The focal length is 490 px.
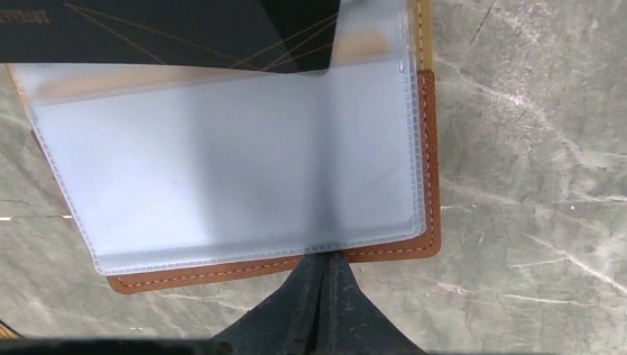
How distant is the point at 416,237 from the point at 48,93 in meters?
0.10

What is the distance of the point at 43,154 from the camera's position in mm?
142

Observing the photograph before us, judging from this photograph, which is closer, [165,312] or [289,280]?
[289,280]

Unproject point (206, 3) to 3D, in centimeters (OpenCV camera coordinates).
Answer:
(-2.0, -3.3, 9.7)

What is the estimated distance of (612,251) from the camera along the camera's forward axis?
14.5 cm

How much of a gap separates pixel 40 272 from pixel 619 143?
18.3 centimetres

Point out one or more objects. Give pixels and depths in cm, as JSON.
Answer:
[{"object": "card holder", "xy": [243, 171], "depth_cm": 12.7}]

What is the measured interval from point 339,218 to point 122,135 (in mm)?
59

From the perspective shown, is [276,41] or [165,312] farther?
[165,312]

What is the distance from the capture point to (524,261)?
0.15m

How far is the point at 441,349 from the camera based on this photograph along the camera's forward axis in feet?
0.57

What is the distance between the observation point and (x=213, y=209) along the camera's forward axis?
13.2 cm

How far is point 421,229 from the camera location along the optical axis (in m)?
0.13

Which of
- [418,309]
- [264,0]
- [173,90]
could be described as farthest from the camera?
[418,309]

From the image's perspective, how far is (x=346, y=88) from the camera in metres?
0.12

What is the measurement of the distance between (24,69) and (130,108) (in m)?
0.03

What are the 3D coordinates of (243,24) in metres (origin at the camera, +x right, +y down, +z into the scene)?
(-0.014, -0.031, 0.101)

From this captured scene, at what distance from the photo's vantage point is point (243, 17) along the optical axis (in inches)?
3.93
